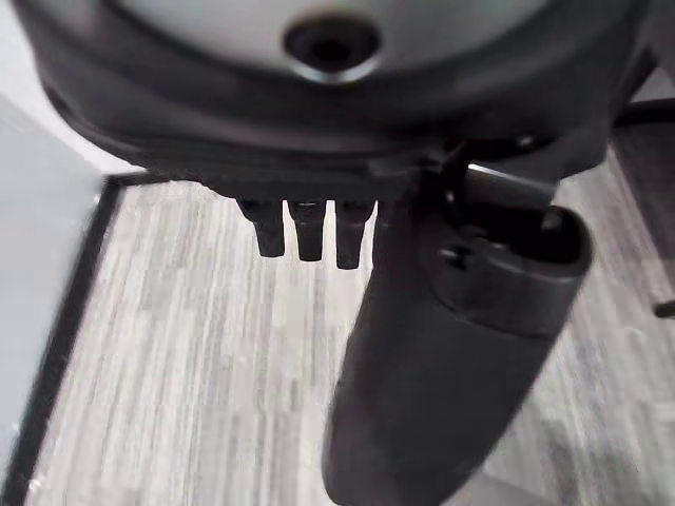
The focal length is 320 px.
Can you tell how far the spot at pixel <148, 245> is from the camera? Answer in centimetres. approximately 82.9 cm
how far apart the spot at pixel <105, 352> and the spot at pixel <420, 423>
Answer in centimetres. approximately 85.3 cm
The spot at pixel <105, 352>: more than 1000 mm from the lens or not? no
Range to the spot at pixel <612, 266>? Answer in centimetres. approximately 55.0 cm
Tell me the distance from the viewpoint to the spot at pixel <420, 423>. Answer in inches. approximately 3.6 in
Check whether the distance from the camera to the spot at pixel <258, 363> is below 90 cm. yes
